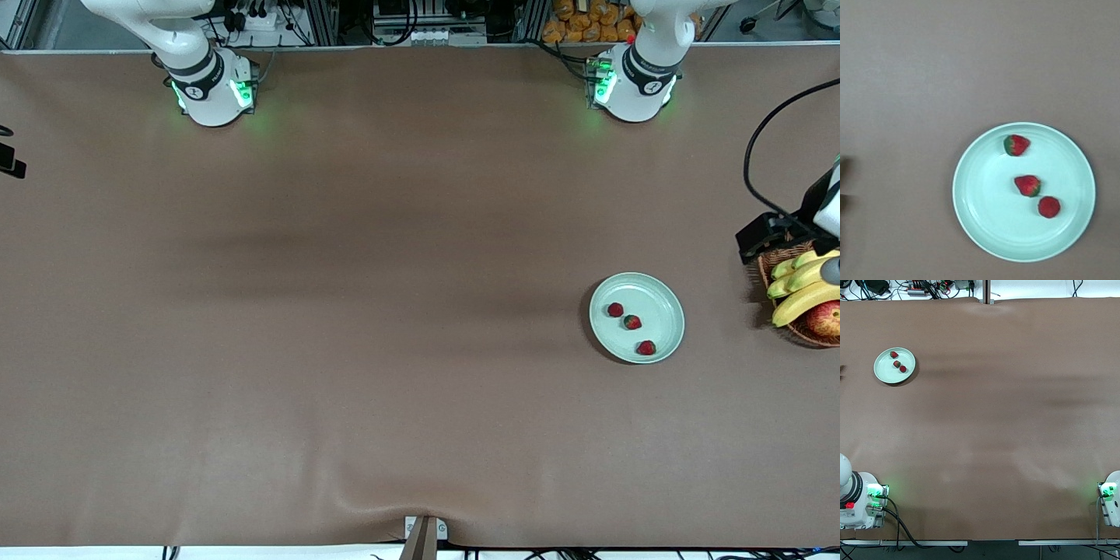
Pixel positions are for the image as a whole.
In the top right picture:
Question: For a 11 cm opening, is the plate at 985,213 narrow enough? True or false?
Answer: False

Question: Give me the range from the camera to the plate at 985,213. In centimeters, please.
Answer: 58.9 cm

